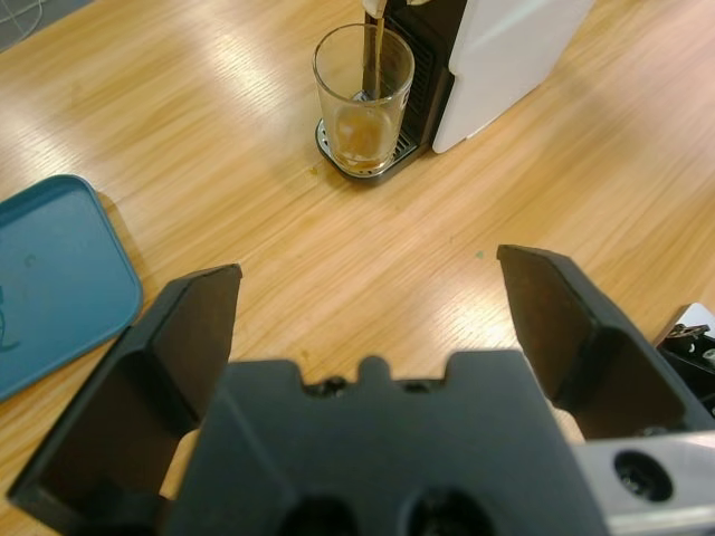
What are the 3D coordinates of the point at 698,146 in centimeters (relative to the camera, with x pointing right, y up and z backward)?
(38.7, 16.6, -37.1)

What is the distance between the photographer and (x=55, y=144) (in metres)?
0.324

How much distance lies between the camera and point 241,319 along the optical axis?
293mm

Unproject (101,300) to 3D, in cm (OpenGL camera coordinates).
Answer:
(-22.9, -1.0, -28.6)

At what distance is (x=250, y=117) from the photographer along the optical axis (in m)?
0.345

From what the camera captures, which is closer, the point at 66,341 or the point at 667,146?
the point at 66,341

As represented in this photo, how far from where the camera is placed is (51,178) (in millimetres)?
302

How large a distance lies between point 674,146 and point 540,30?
23.8 cm

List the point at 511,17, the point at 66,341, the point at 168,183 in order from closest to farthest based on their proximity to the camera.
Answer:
the point at 511,17 < the point at 66,341 < the point at 168,183

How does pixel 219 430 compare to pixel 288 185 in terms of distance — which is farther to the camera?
pixel 288 185

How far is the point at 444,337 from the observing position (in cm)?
29.9

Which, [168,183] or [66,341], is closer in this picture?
[66,341]

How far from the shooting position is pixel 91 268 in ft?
0.960

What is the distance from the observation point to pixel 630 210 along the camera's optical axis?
0.343 m

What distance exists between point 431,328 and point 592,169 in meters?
0.253

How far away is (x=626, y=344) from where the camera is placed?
0.226ft

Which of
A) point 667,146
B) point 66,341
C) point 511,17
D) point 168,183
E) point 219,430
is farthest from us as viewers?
point 667,146

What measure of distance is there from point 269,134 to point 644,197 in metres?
0.399

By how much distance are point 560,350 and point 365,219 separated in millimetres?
261

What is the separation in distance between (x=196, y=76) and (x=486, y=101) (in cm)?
30.4

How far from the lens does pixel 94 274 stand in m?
0.292

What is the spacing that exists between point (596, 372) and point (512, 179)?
31.8 cm

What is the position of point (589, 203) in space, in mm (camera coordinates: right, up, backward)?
(232, 89, -343)
